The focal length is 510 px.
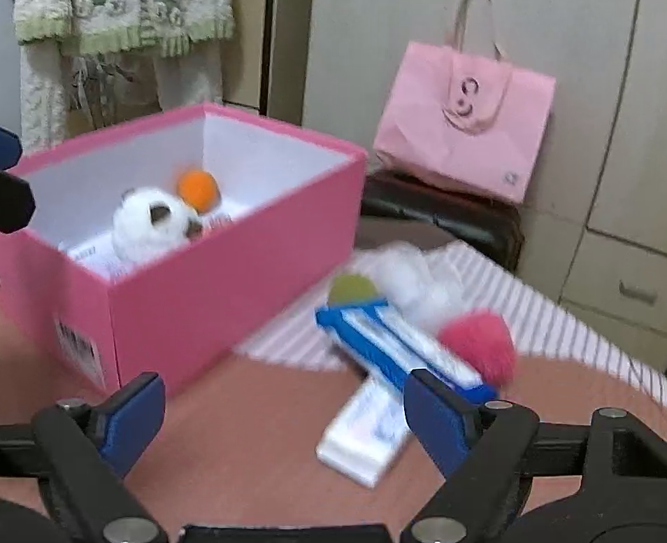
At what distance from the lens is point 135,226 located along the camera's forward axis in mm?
394

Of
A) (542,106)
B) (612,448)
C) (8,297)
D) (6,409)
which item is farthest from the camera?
(542,106)

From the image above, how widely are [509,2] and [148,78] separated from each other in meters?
1.040

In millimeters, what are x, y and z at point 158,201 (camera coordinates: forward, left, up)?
(406, 142, 57)

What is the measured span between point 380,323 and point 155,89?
1.327 metres

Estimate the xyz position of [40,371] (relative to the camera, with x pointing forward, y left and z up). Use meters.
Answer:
(0.327, 0.207, -0.073)

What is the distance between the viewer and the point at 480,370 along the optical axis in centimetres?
37.1

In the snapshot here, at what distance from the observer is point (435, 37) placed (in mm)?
1010

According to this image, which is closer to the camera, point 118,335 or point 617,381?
point 118,335

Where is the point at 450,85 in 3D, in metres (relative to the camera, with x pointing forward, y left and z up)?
(0.962, -0.235, 0.362)

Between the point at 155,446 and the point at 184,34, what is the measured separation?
1142 millimetres

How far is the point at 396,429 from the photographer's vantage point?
0.310 m

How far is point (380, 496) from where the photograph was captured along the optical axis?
0.290 m

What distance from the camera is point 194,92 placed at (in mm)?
1338

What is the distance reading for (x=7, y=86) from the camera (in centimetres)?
139.9

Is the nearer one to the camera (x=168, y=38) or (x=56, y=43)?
(x=56, y=43)

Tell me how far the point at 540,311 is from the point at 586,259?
2.365 feet

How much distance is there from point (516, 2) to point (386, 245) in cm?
69.1

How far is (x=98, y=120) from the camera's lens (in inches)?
62.66

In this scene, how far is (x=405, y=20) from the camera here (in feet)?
3.342

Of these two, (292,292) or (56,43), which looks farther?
(56,43)

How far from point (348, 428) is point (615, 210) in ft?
3.139

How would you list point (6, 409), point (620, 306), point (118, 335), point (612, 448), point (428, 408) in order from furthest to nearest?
point (620, 306), point (6, 409), point (118, 335), point (428, 408), point (612, 448)
